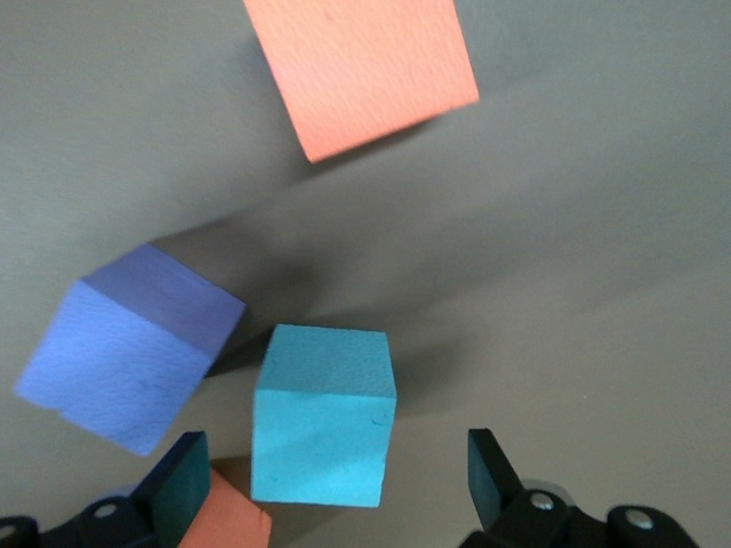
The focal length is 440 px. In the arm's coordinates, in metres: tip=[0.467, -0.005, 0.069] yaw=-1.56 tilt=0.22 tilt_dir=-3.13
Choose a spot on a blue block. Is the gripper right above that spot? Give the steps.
Blue block: at (326, 388)
Spot straight below the gripper: (341, 405)
Error right in the picture ≈ -0.006 m
Error up in the picture ≈ 0.005 m
Picture right, in the arm's axes = (cos(yaw), sin(yaw)) = (cos(-1.56), sin(-1.56)) = (0.011, -1.000)
Picture up, in the arm's axes = (-sin(yaw), cos(yaw)) = (1.000, 0.011)
Move = error right × picture right + error up × picture up = -0.006 × (0.011, -1.000) + 0.005 × (1.000, 0.011) = (0.005, 0.006) m
Goal = tip + move = (0.467, -0.005) + (0.005, 0.006) = (0.472, 0.001) m
Distance to move = √(0.005² + 0.006²) = 0.008 m
Lined up (within 0.02 m)? 0.008 < 0.02, so yes
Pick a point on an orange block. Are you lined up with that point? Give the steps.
Orange block: at (369, 69)
Spot straight below the gripper: (341, 405)
Error right in the picture ≈ 0.013 m
Error up in the picture ≈ 0.126 m
Picture right, in the arm's axes = (cos(yaw), sin(yaw)) = (cos(-1.56), sin(-1.56)) = (0.011, -1.000)
Picture up, in the arm's axes = (-sin(yaw), cos(yaw)) = (1.000, 0.011)
Move = error right × picture right + error up × picture up = 0.013 × (0.011, -1.000) + 0.126 × (1.000, 0.011) = (0.126, -0.012) m
Goal = tip + move = (0.467, -0.005) + (0.126, -0.012) = (0.593, -0.017) m
Distance to move = √(0.126² + (-0.012)²) = 0.127 m
Lined up (within 0.02 m)? 0.127 ≥ 0.02, so no
